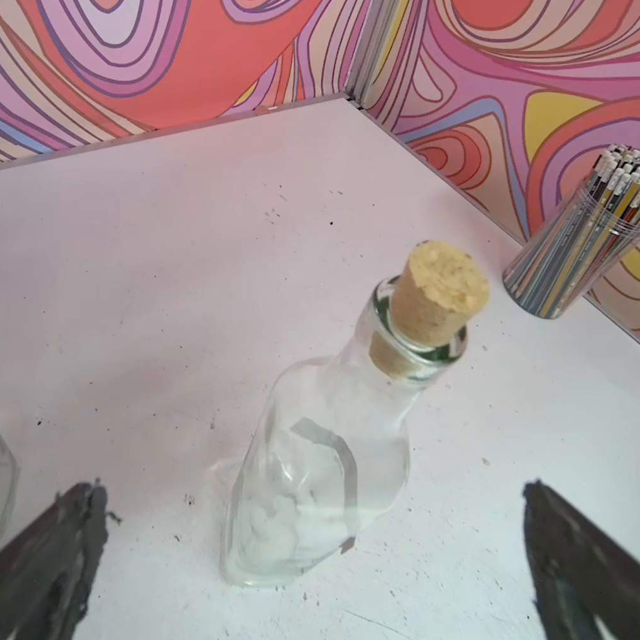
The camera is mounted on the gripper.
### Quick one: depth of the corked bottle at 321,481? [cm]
16.8 cm

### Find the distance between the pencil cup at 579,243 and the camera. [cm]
46.2 cm

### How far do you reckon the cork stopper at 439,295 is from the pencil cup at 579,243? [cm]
44.6 cm

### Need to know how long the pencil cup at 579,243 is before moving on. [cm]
14.4 cm

